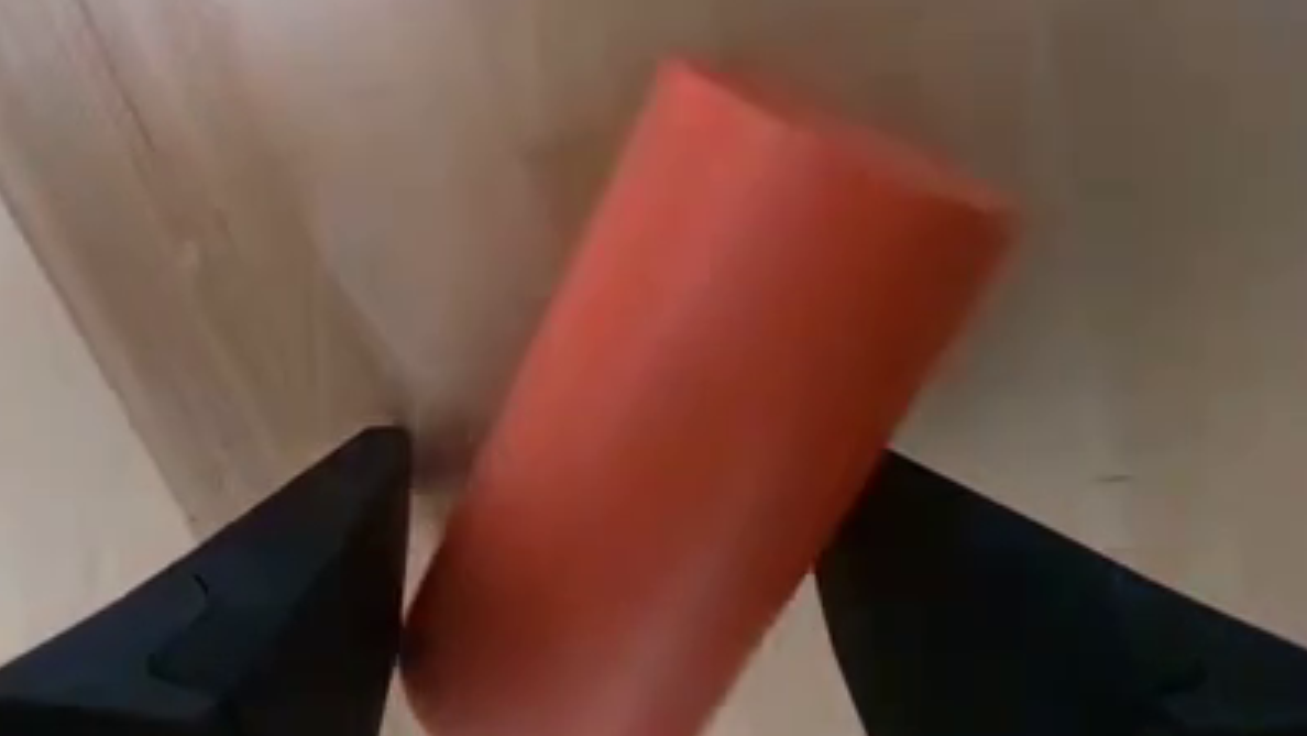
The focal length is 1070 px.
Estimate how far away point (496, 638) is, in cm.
8.7
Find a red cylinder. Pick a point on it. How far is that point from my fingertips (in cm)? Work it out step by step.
Where the fingertips would meet: pixel (606, 494), depth ≈ 11.0 cm
Red cylinder: pixel (698, 430), depth ≈ 7.7 cm
Ahead = object depth - fingertip depth = 7.7 - 11.0 = -3.3 cm
Right of the fingertips ≈ 0.4 cm
Down from the fingertips ≈ -1.0 cm
Total distance = √(ahead² + right² + down²) = √((-3.3)² + 0.4² + (-1.0)²) = 3.5 cm
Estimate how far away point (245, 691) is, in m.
0.06
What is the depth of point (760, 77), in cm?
9.2
